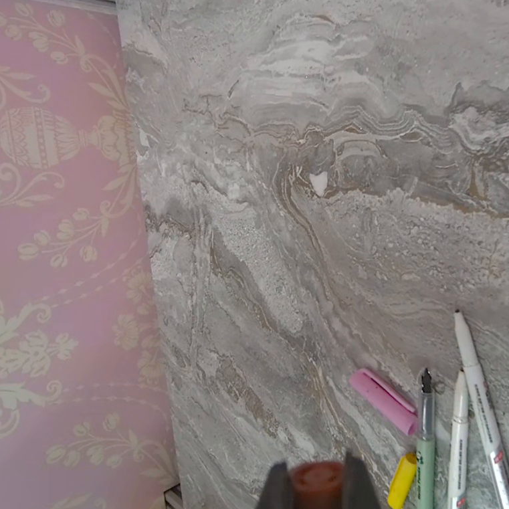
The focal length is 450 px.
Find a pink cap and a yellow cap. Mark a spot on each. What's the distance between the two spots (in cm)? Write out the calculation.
Pink cap: at (384, 401), depth ≈ 31.4 cm
Yellow cap: at (402, 481), depth ≈ 30.9 cm
Offset in the image plane ≈ 5.1 cm
Depth offset = 31.4 − 30.9 = 0.5 cm
Straight-line distance = √(offset in the image plane² + depth offset²) = √(5.1² + 0.5²) = 5.1 cm
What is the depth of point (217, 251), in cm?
49.3
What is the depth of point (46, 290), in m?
0.621
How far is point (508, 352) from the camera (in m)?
0.252
